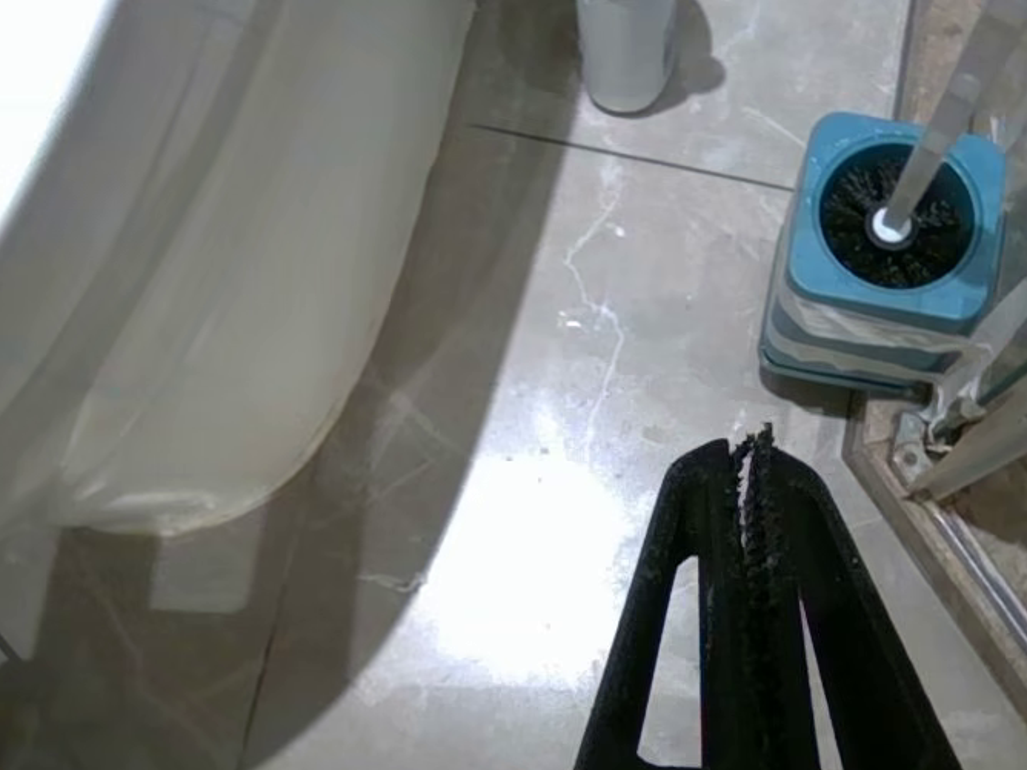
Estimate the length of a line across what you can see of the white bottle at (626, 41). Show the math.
Real size ≈ 5.9 cm
Edge pixels: (580, 41), (674, 41)
Apparent size = 674 − 580 = 94 px
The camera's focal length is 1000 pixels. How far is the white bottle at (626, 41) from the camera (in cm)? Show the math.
Distance = focal length × real size / apparent size = 1000 × 5.9 / 94 = 62.8 cm
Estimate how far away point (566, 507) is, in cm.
65.1
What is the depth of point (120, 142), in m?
0.28
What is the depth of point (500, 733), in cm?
63.2
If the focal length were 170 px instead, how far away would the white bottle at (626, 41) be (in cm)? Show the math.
Distance = focal length × real size / apparent size = 170 × 5.9 / 94 = 10.7 cm
